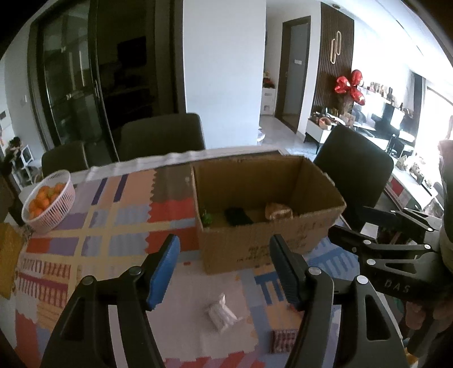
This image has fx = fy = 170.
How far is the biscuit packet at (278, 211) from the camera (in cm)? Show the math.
Real span ≈ 5.8 cm
Endpoints: (264, 211), (292, 211)
Span in the image = 292 − 264 = 28 px
Distance from the camera = focal length × real span ÷ span in the image = 170 × 5.8 ÷ 28 = 35.2 cm
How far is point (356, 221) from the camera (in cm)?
60.7
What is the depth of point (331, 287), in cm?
5.9
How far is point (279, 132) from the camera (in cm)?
267.7
